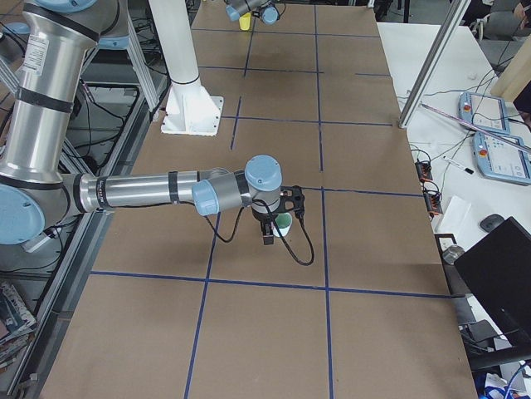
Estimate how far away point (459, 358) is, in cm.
89.1
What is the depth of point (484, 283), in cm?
89.3
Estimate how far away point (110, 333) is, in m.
0.933
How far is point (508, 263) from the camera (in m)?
0.791
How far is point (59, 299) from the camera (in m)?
1.757
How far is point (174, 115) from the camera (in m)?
1.462
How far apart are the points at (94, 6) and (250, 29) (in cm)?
160.8
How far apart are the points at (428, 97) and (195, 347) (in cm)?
172.4
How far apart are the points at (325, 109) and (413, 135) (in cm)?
47.4
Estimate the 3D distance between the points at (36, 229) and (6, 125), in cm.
19.9
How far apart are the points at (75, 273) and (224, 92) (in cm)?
143.6
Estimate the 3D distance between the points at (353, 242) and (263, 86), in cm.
96.5
